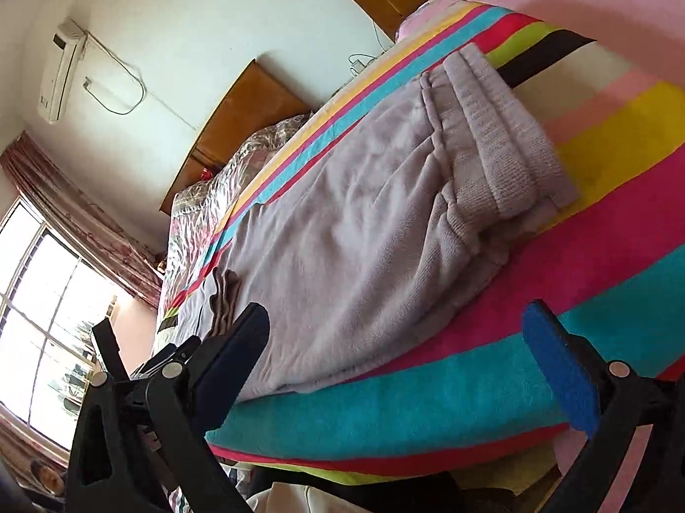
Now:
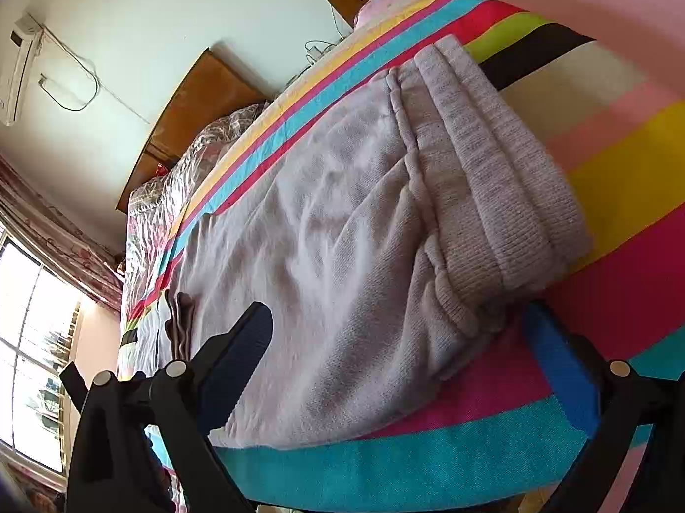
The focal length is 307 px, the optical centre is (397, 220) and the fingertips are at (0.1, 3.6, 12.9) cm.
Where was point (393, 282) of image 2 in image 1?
[417, 217]
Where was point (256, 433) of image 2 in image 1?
[290, 368]
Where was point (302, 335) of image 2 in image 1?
[341, 278]
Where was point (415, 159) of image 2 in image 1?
[439, 135]
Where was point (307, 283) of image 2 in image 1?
[348, 241]
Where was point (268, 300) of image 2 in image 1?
[313, 261]
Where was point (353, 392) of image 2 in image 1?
[380, 312]
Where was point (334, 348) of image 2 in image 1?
[368, 277]
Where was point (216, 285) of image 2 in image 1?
[265, 258]
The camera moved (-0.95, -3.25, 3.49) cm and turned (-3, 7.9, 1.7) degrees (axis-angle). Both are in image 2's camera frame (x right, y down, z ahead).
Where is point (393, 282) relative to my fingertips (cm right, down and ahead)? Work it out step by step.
Match in image 1: (417, 217)
Lens distortion: small
Without the rotation = (417, 217) rotated by (3, -7.9, -1.7) degrees = (374, 201)
Disparity in y = 201 - 282 = -81 px
Pixels from centre = 201 - 220 = -19 px
Depth = (focal length * move down - pixels from centre * move ahead) / disparity = (307 * (-3.25) - (-19) * 3.49) / (-81) = (-997.75 - (-66.31)) / (-81) = -931.44 / (-81) = 11.5 cm
Right of the camera = (x - centre x) * depth / focal length = (393 - 397) * 11.5 / 307 = -0.1 cm
Down from the camera = (y - centre y) * depth / focal length = (282 - 220) * 11.5 / 307 = 2.3 cm
From the fingertips = (right, down, depth) - fingertips = (-0.1, 2.3, 11.5) - (0.1, 3.6, 12.9) = (-0.2, -1.3, -1.4) cm
Between the fingers? maybe
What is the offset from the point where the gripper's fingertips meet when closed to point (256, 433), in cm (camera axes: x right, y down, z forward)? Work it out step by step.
Match in image 1: (290, 368)
Lens distortion: too large to triangulate
Estimated depth: about 14.1 cm
Right of the camera: about -8.7 cm
Down from the camera: about 13.2 cm
From the fingertips = (right, down, depth) - fingertips = (-8.7, 13.2, 14.1) - (0.1, 3.6, 12.9) = (-8.8, 9.6, 1.2) cm
Between the fingers? no
